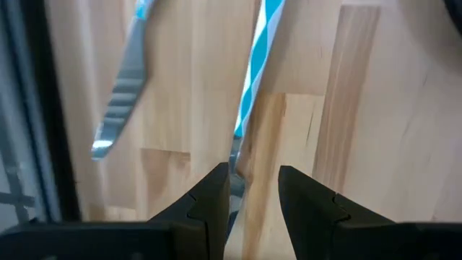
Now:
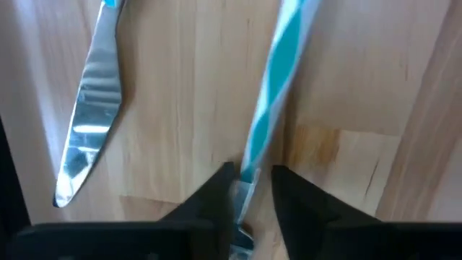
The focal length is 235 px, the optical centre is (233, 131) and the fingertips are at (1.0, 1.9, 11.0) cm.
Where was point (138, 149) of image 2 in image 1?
[154, 112]
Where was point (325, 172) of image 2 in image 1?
[279, 124]
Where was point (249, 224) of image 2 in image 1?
[241, 171]
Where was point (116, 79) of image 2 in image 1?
[141, 65]
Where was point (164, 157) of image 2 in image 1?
[172, 117]
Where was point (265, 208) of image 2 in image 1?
[253, 157]
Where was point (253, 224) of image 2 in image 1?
[244, 171]
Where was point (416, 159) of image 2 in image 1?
[336, 113]
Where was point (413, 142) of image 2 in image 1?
[333, 99]
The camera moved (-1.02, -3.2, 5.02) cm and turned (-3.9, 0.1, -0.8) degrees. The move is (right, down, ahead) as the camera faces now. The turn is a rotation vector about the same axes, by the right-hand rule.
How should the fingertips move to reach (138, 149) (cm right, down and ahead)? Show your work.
Same point in image 1: (154, 112)
Lens distortion: small
With the camera's turn undone = (154, 112) rotated by (3.9, -0.1, 0.8) degrees = (153, 95)
Disparity in y = 95 - 149 = -54 px
Pixels from centre = 95 - 131 = -36 px
Depth = (focal length * move down - pixels from centre * move ahead) / disparity = (235 * (-3.2) - (-36) * 5.02) / (-54) = (-752 - (-180.72)) / (-54) = -571.28 / (-54) = 10.6 cm
Right of the camera = (x - centre x) * depth / focal length = (138 - 233) * 10.6 / 235 = -4.3 cm
Down from the camera = (y - centre y) * depth / focal length = (149 - 131) * 10.6 / 235 = 0.8 cm
From the fingertips = (right, down, depth) - fingertips = (-4.3, 0.8, 10.6) - (1.0, 1.9, 11.0) = (-5.3, -1.1, -0.4) cm
Between the fingers? no
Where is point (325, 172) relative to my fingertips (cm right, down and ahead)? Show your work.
Same point in image 1: (279, 124)
Lens distortion: small
With the camera's turn undone = (279, 124) rotated by (3.9, -0.1, 0.8) degrees = (279, 109)
Disparity in y = 109 - 172 = -63 px
Pixels from centre = 109 - 131 = -22 px
Depth = (focal length * move down - pixels from centre * move ahead) / disparity = (235 * (-3.2) - (-22) * 5.02) / (-63) = (-752 - (-110.44)) / (-63) = -641.56 / (-63) = 10.2 cm
Right of the camera = (x - centre x) * depth / focal length = (325 - 233) * 10.2 / 235 = 4.0 cm
Down from the camera = (y - centre y) * depth / focal length = (172 - 131) * 10.2 / 235 = 1.8 cm
From the fingertips = (right, down, depth) - fingertips = (4.0, 1.8, 10.2) - (1.0, 1.9, 11.0) = (3.0, -0.1, -0.8) cm
Between the fingers? maybe
